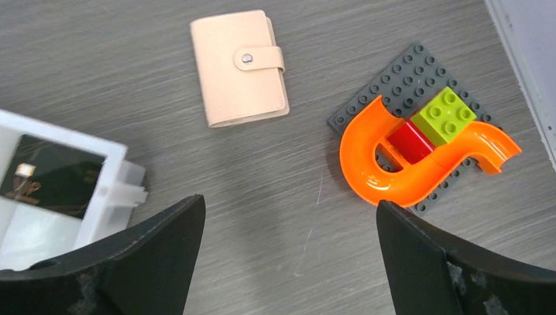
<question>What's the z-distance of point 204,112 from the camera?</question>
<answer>Around 13.0 in.</answer>
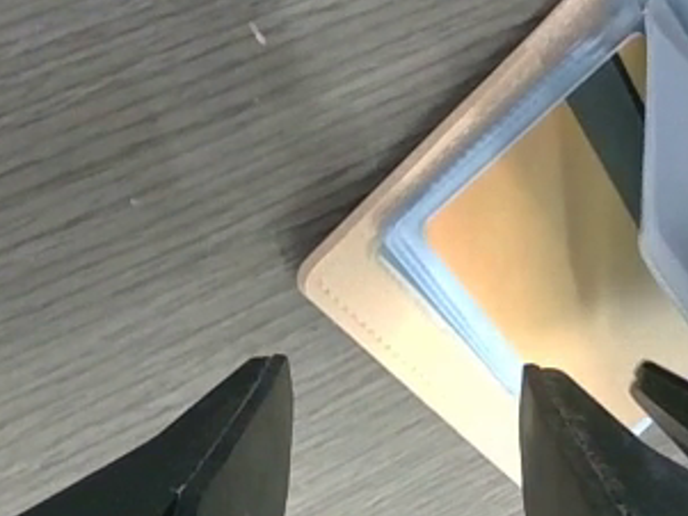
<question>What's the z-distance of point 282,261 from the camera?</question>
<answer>Around 6.9 in.</answer>
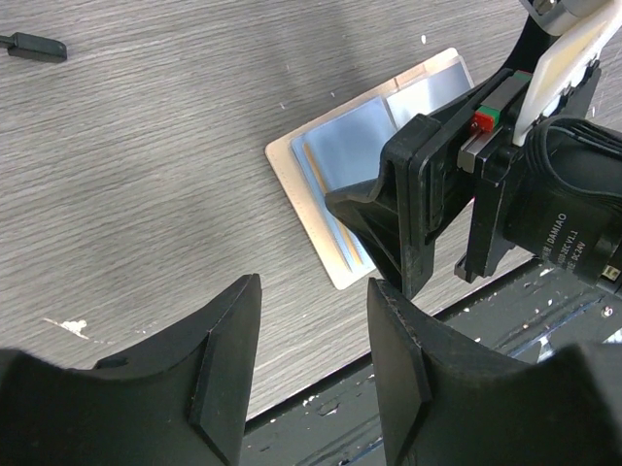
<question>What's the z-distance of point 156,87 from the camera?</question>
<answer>Around 8.8 in.</answer>
